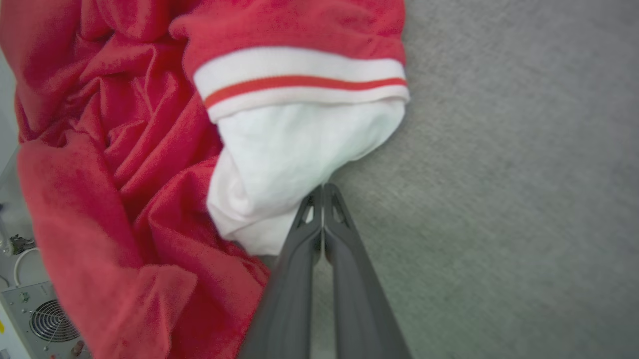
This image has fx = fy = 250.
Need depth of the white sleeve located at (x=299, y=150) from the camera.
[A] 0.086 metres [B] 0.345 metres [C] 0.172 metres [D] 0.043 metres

[A] 0.086 metres

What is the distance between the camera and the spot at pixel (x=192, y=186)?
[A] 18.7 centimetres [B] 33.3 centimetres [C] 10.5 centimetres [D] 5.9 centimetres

[C] 10.5 centimetres

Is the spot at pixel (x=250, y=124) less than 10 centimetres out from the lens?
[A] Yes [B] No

[A] Yes

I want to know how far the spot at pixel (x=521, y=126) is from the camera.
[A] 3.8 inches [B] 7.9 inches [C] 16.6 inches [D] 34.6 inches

[A] 3.8 inches

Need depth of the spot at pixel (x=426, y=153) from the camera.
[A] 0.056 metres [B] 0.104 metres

[B] 0.104 metres

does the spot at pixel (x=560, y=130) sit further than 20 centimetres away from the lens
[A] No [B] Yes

[A] No

